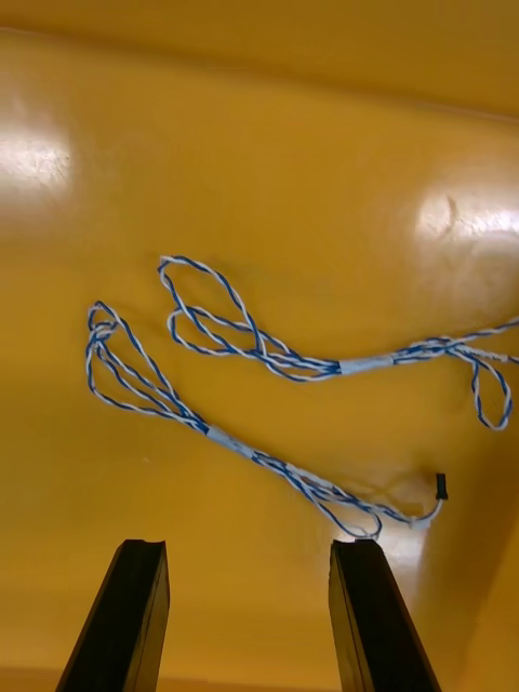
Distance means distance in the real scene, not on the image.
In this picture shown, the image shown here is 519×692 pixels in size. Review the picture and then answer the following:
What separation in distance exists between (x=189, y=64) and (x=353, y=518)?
0.185 metres

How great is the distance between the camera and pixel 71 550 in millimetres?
187

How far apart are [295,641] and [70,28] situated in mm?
267

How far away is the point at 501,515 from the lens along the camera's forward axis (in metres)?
0.188

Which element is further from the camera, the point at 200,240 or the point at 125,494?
the point at 125,494

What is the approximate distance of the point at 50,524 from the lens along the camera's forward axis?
0.599 feet

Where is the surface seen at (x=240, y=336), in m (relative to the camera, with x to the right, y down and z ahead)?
(-0.004, -0.003, 0.160)

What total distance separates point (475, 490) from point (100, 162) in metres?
0.198

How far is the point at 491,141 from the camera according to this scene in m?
0.144

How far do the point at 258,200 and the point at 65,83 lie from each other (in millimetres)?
72

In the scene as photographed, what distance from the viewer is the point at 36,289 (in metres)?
0.154

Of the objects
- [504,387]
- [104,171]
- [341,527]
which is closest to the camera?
[104,171]

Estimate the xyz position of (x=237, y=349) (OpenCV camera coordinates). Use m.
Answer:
(-0.005, 0.002, 0.160)

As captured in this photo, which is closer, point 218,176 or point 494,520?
point 218,176

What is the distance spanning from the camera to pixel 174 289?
155 mm

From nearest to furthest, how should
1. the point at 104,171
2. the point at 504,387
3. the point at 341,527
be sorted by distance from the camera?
the point at 104,171 < the point at 504,387 < the point at 341,527

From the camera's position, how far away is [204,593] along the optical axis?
0.196 meters

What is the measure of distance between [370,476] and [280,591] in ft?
0.236

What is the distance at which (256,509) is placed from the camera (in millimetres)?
183

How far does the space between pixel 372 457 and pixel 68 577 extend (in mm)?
146

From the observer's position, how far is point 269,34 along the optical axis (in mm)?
134

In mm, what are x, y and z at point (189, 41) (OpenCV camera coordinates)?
(-19, -97, 134)

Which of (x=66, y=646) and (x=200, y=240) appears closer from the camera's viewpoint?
(x=200, y=240)
